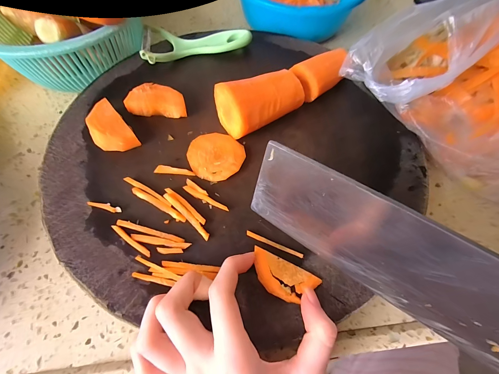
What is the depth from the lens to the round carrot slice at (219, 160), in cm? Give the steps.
Opposite edges: (186, 157), (245, 157)
Actual span across the line of sight ≈ 5.2 cm
Apparent span = 245 − 186 = 59 px
Focal length ≈ 250 px
Distance from the camera = focal length × actual span / apparent span = 250 × 5.2 / 59 = 22.0 cm
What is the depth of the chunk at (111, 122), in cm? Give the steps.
Opposite edges: (97, 102), (134, 147)
Actual span across the line of sight ≈ 5.3 cm
Apparent span = √((134 − 97)² + (147 − 102)²) = 58 px
Distance from the camera = focal length × actual span / apparent span = 250 × 5.3 / 58 = 22.8 cm
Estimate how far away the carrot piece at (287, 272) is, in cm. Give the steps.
Opposite edges: (254, 248), (321, 282)
Actual span across the line of sight ≈ 5.1 cm
Apparent span = √((321 − 254)² + (282 − 248)²) = 75 px
Distance from the camera = focal length × actual span / apparent span = 250 × 5.1 / 75 = 17.0 cm
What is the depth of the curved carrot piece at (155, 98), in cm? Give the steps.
Opposite edges: (123, 101), (185, 105)
Actual span across the line of sight ≈ 6.1 cm
Apparent span = √((185 − 123)² + (105 − 101)²) = 62 px
Distance from the camera = focal length × actual span / apparent span = 250 × 6.1 / 62 = 24.6 cm
